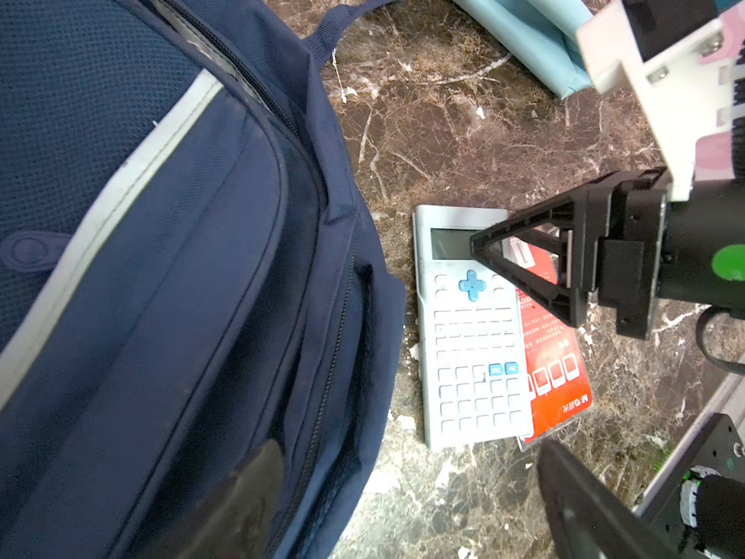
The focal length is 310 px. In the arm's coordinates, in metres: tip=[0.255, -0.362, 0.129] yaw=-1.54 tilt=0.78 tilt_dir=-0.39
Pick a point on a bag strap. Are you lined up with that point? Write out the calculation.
Bag strap: pixel (333, 22)
Going straight down, the gripper lands at: (349, 417)
Offset right in the image ≈ -0.016 m
Offset up in the image ≈ 0.268 m
Image right, in the arm's axes = (cos(yaw), sin(yaw)) = (cos(-1.54), sin(-1.54)) = (0.031, -1.000)
Image up, in the arm's axes = (-sin(yaw), cos(yaw)) = (1.000, 0.031)
Move = offset right · image right + offset up · image up = -0.016 · (0.031, -1.000) + 0.268 · (1.000, 0.031) = (0.268, 0.024) m
Target = tip + move = (0.255, -0.362) + (0.268, 0.024) = (0.523, -0.338) m
Distance to move = √(0.268² + 0.024²) = 0.269 m
Lined up (within 0.02 m)? 0.269 ≥ 0.02, so no
